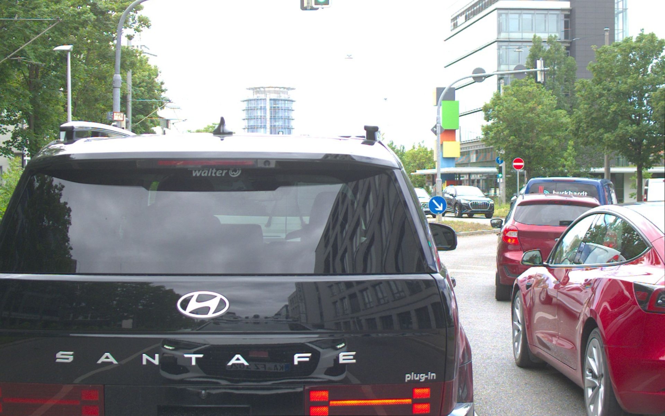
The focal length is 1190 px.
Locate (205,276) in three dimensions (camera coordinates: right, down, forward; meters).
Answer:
(-0.39, 0.23, 3.74)

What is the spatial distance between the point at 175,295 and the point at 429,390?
0.86 m

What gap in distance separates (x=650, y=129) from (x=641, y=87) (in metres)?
2.27

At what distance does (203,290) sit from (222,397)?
0.34 metres

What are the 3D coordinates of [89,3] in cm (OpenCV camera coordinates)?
(-986, -812, 4861)

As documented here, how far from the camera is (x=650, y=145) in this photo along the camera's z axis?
66270 mm

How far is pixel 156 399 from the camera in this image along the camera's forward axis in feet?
12.1

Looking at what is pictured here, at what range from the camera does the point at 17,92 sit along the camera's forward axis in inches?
1759

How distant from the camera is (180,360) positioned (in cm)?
380

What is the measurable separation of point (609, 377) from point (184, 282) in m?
3.93

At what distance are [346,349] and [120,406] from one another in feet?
2.41

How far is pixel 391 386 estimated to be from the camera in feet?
12.3

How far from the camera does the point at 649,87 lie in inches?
2465

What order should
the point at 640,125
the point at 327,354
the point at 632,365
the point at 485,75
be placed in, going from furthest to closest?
the point at 640,125 → the point at 485,75 → the point at 632,365 → the point at 327,354

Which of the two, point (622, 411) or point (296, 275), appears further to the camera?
point (622, 411)

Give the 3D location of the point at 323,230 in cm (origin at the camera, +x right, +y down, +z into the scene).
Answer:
(-2, 8, 388)

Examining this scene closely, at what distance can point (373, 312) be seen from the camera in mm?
3742

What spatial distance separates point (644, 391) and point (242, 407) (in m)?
3.31

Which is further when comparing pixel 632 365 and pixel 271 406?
pixel 632 365

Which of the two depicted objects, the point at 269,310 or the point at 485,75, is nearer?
the point at 269,310

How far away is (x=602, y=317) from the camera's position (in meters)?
7.30

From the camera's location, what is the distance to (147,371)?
3.76 meters

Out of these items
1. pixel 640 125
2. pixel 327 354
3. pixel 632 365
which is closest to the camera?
pixel 327 354
